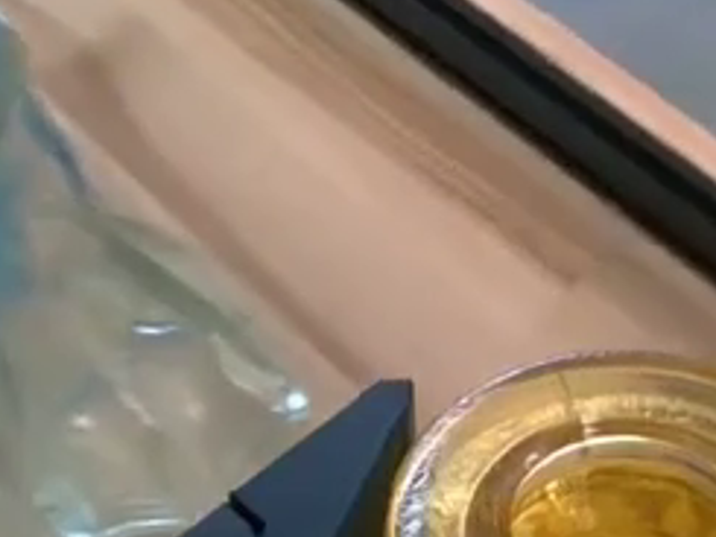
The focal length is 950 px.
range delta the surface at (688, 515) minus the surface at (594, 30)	-50in.
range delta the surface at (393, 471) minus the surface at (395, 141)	-9in.
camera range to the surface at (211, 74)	13in.
